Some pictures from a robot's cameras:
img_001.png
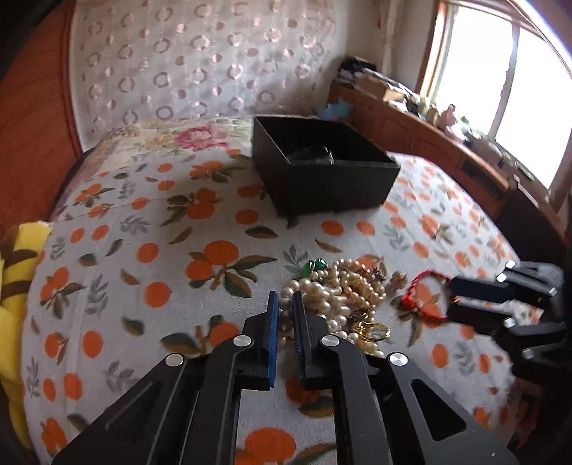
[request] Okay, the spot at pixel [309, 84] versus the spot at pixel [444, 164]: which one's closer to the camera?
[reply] The spot at pixel [444, 164].
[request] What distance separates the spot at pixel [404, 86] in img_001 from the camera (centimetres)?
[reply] 141.5 cm.
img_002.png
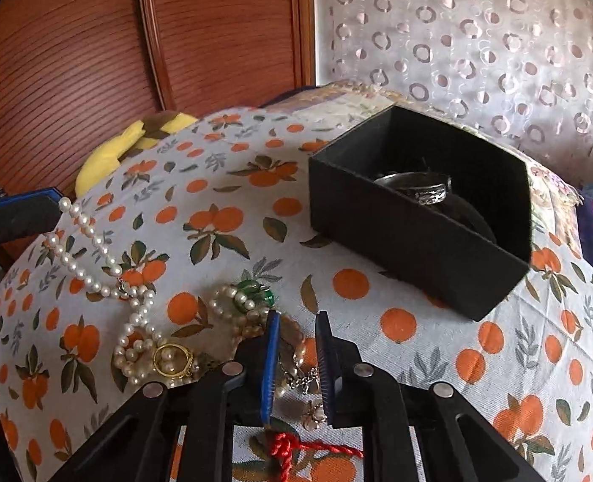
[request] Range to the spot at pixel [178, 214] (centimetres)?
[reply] 19.9 cm.
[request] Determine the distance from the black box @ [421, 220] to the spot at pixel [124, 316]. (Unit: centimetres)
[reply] 18.2 cm.
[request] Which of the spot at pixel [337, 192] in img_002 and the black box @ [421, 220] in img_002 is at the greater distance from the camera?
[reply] The spot at pixel [337, 192] in img_002.
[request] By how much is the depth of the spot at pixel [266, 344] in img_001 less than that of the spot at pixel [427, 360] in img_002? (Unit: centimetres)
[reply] 3.4 cm.
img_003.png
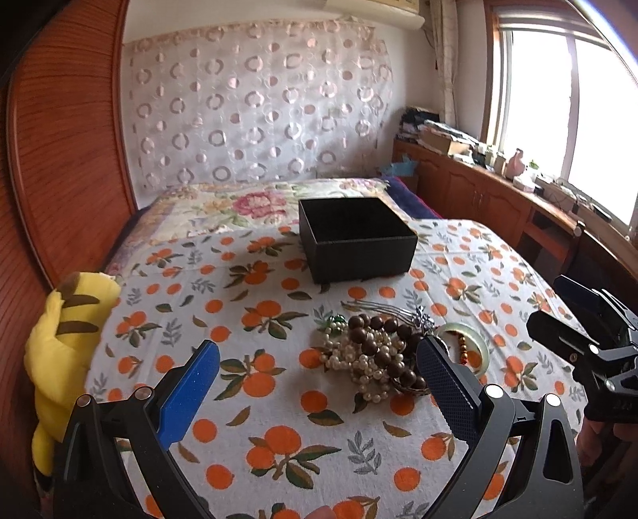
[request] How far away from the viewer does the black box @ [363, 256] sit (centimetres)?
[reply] 27.4 cm.
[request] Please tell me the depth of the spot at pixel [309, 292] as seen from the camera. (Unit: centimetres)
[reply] 28.0 cm.
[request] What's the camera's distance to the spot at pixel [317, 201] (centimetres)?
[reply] 35.3 cm.
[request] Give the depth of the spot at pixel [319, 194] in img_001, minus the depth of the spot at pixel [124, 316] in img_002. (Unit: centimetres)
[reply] 5.3 cm.
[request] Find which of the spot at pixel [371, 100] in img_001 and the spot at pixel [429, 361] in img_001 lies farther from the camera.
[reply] The spot at pixel [371, 100] in img_001.
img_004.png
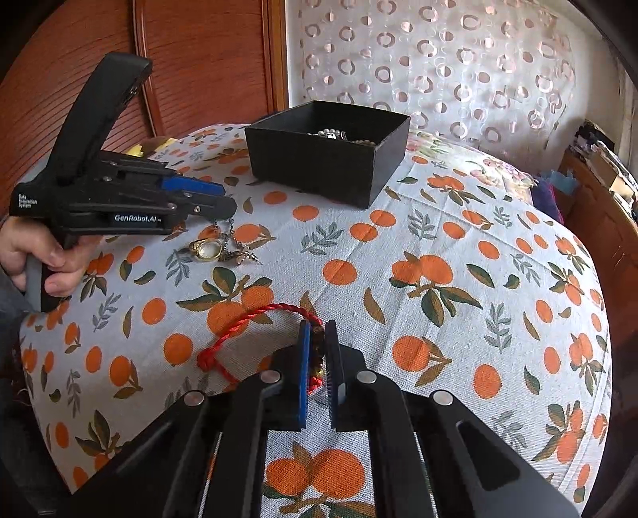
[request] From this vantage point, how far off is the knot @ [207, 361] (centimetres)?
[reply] 11.8 cm.
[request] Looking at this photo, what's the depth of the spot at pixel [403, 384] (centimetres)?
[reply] 11.0 cm.
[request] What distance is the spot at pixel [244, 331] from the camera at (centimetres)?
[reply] 13.1 cm.
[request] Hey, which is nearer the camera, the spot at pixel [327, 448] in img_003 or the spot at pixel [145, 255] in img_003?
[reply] The spot at pixel [327, 448] in img_003.
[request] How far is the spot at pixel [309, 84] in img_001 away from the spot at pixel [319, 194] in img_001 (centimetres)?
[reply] 213.4 cm.
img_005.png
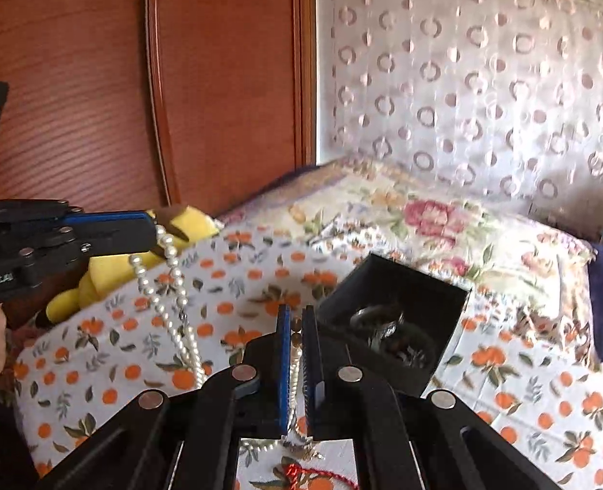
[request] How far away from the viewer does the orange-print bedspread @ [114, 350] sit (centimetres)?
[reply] 28.9 cm.
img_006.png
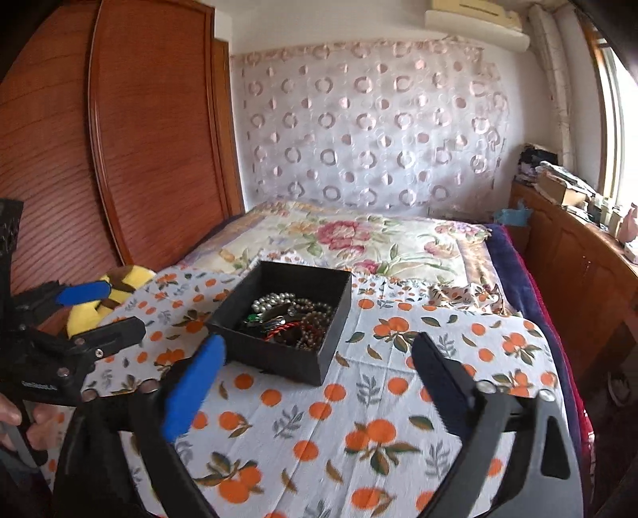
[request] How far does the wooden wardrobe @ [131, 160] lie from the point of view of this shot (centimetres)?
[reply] 68.6 cm.
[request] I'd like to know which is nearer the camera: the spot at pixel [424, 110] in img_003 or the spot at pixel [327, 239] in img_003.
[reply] The spot at pixel [327, 239] in img_003.
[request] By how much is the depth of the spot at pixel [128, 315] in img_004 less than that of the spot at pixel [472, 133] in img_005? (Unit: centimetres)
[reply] 150.6 cm.
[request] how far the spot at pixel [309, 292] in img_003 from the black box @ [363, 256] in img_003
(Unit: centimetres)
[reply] 7.4 cm.
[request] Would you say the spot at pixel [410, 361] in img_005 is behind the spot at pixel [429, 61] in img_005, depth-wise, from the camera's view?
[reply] No.
